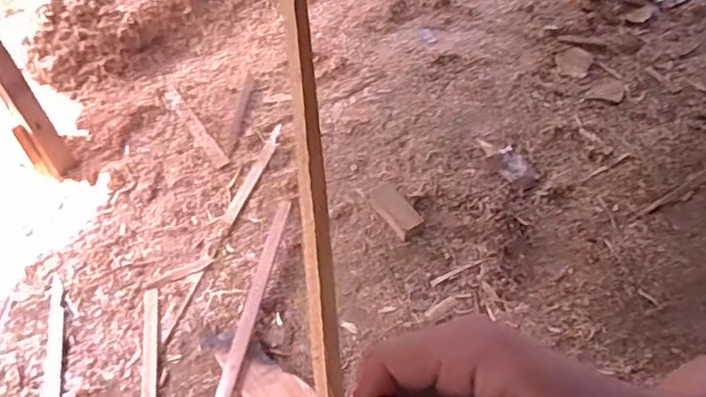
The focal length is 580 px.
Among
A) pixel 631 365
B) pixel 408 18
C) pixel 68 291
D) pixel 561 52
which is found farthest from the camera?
pixel 408 18

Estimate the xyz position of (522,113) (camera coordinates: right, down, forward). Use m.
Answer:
(0.338, -0.170, 1.158)

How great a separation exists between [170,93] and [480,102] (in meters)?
0.65

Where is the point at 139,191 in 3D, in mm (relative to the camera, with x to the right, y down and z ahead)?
(-401, -13, 1090)

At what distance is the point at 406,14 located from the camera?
143.1cm

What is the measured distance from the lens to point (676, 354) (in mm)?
809

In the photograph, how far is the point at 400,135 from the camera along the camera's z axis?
1127 mm

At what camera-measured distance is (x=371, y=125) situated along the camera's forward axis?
3.811 ft

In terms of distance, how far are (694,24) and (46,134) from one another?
4.419ft

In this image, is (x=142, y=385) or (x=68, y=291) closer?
(x=142, y=385)

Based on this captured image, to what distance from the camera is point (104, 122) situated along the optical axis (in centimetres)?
117.5

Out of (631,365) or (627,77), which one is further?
(627,77)

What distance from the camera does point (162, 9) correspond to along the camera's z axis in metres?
1.35

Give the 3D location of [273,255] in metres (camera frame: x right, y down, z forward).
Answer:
(-0.134, 0.096, 0.978)

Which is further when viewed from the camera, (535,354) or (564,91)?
(564,91)

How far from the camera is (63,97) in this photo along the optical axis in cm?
119.8

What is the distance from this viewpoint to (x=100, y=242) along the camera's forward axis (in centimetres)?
101.9

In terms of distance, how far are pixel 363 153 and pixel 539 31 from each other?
1.719 feet

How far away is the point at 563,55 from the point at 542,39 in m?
0.06

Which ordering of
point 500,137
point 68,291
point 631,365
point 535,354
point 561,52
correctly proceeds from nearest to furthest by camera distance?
point 535,354 → point 631,365 → point 68,291 → point 500,137 → point 561,52

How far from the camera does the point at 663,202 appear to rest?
982 mm

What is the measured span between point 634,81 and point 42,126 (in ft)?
3.75

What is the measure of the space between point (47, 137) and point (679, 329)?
1088 millimetres
